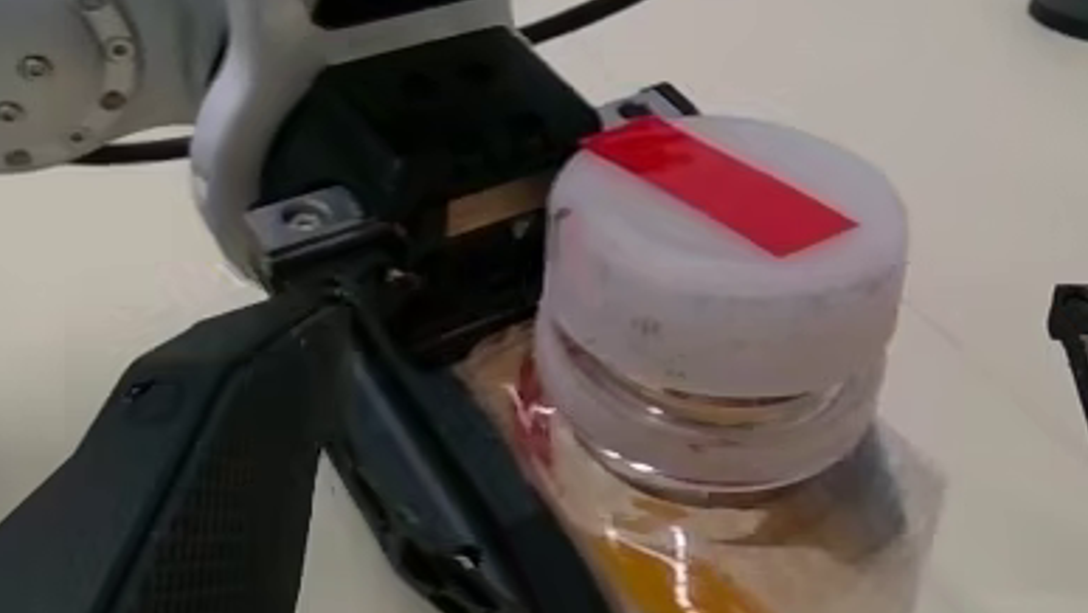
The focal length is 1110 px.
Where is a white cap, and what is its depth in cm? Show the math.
Pixel: (656, 288)
Edge pixels: (552, 247), (903, 269)
Apparent size = sqrt((903 - 552)^2 + (269 - 247)^2) = 352 px
Actual size ≈ 3.8 cm
Distance from the camera = focal length * actual size / apparent size = 1110 * 3.8 / 352 = 12.0 cm
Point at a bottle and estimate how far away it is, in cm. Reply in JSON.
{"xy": [690, 392], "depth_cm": 11.7}
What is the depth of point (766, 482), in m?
0.125
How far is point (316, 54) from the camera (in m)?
0.172
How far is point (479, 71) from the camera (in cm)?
17.9
